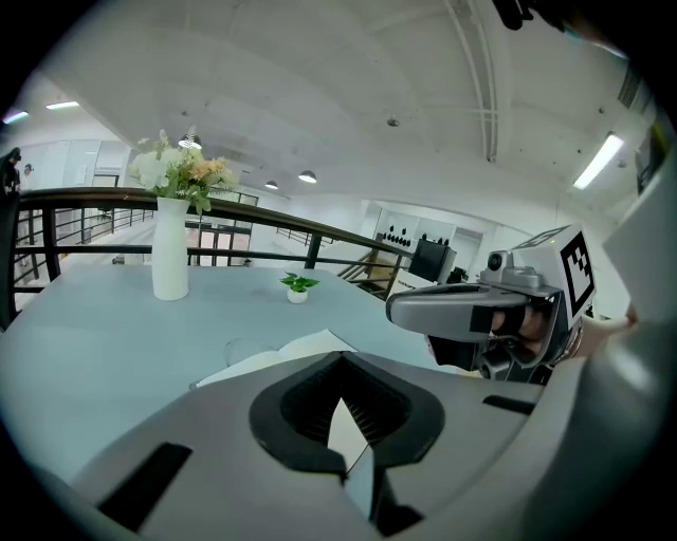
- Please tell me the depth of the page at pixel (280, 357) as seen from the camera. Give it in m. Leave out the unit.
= 0.257
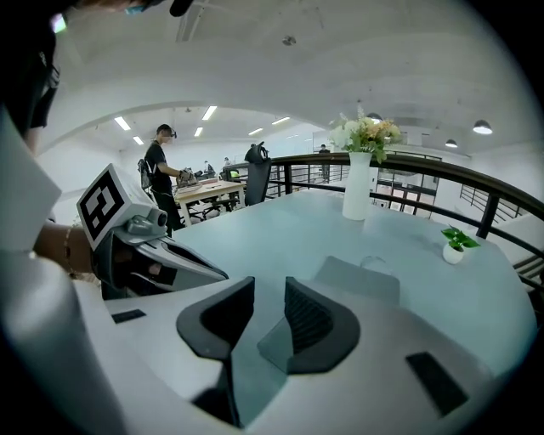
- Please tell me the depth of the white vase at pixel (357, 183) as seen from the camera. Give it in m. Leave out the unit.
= 0.388
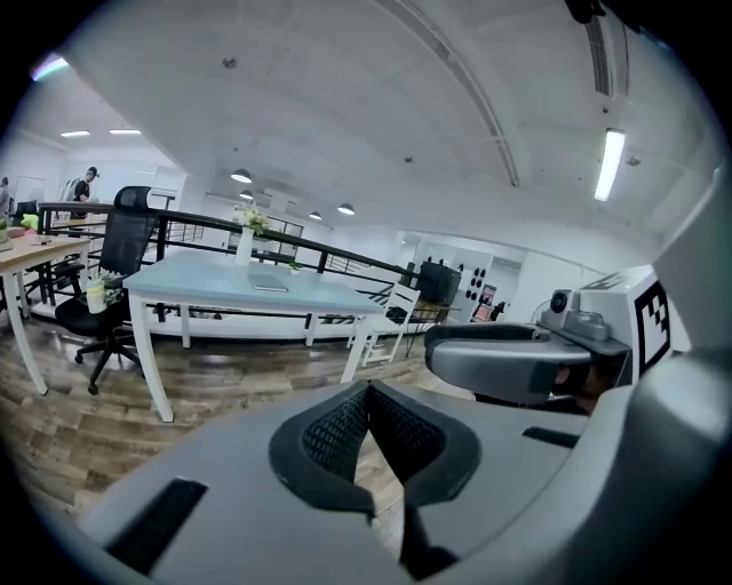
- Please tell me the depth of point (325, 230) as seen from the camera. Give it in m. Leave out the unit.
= 6.390
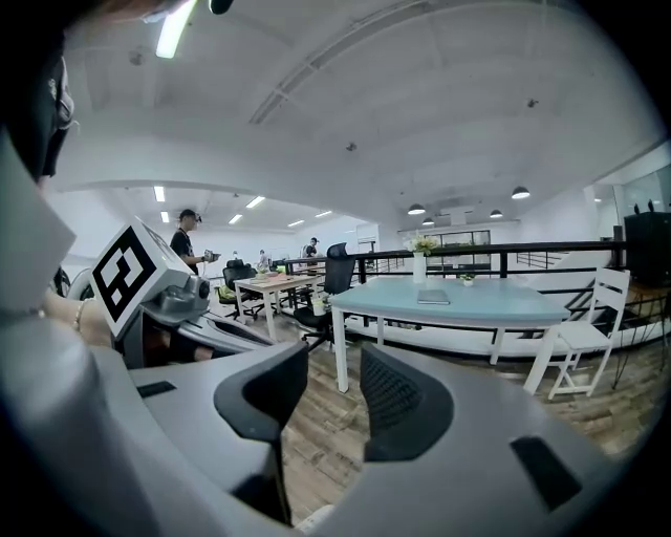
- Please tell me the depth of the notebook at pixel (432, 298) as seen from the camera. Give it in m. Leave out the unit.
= 0.721
